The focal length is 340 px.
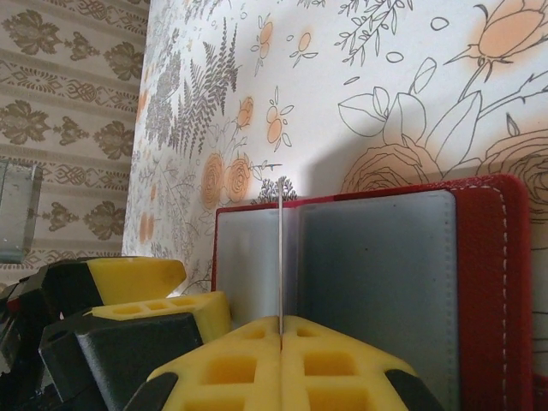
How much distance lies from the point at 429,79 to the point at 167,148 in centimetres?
29.4

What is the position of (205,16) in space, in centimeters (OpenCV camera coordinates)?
(-6.0, -15.9, 28.0)

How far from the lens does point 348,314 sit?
0.318 ft

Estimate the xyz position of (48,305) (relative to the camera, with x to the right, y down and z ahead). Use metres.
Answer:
(-0.110, 0.048, 0.160)

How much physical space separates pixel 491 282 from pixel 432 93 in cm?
5.4

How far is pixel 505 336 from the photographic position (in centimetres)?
6.8

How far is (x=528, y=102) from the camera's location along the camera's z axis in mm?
74

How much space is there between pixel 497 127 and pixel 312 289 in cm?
6.9

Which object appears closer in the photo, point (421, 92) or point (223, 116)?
point (421, 92)

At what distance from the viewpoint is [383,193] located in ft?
0.329

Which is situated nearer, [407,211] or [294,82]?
[407,211]

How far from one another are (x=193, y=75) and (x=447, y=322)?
0.282 metres

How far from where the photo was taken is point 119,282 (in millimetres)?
219

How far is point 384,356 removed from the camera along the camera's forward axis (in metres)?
0.068

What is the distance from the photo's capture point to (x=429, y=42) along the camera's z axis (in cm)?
9.7

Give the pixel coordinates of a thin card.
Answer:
[281,248]

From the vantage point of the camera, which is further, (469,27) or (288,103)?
(288,103)

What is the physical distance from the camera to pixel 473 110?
84 millimetres
